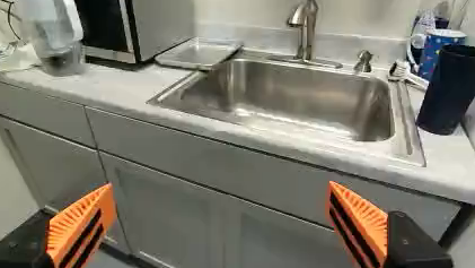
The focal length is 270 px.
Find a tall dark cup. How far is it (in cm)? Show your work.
Location: (456, 86)
Edges: (426, 131), (473, 46)
Apparent size = √((473 - 426)² + (131 - 46)²) = 97 px
Real size ≈ 18.1 cm
Depth = focal length × real size / apparent size = 270 × 18.1 / 97 = 50.4 cm
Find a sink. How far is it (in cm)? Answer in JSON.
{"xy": [302, 101], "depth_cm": 92.2}
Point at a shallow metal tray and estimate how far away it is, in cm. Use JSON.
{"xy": [200, 53], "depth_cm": 95.4}
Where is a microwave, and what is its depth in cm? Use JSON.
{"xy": [117, 3], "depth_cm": 76.1}
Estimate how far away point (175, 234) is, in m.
0.880
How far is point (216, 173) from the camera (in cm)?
66.5
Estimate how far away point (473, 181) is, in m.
0.441
